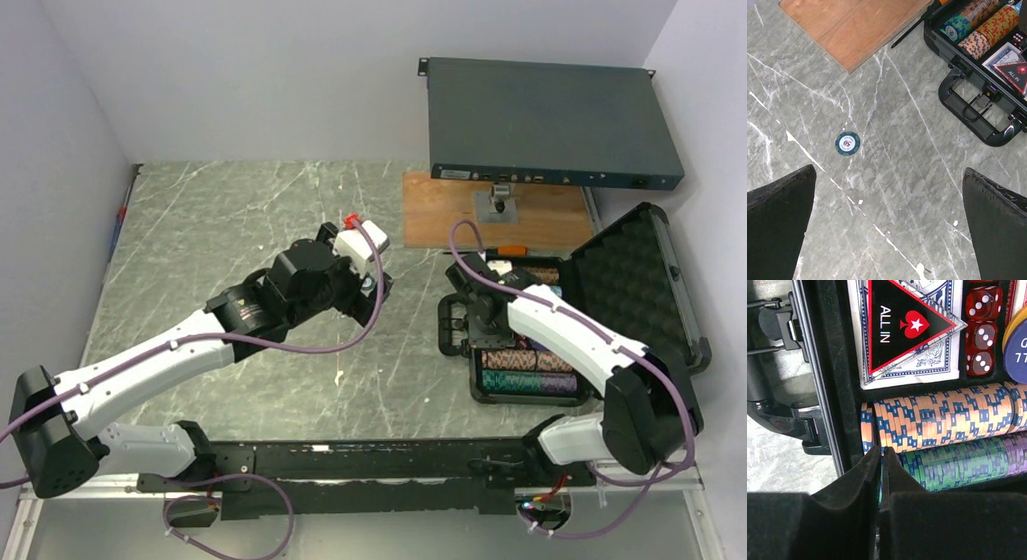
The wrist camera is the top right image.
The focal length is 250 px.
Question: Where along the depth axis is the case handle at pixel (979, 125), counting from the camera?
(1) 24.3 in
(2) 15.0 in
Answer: 2

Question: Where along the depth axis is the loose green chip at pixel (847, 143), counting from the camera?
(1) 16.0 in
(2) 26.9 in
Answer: 1

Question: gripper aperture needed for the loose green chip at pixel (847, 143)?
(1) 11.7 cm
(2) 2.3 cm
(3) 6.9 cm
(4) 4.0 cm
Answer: 4

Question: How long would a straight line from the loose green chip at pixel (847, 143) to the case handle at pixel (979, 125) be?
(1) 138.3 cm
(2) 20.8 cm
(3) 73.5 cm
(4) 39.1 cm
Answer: 2

